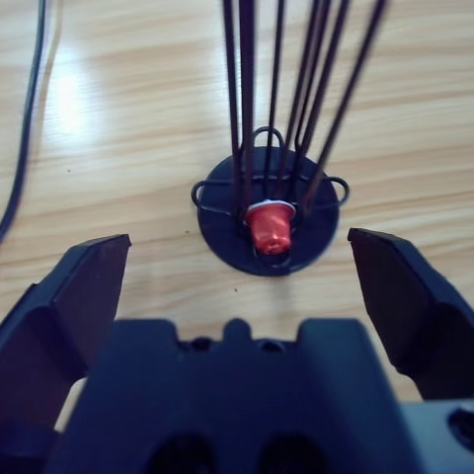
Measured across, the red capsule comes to 2.8 centimetres.
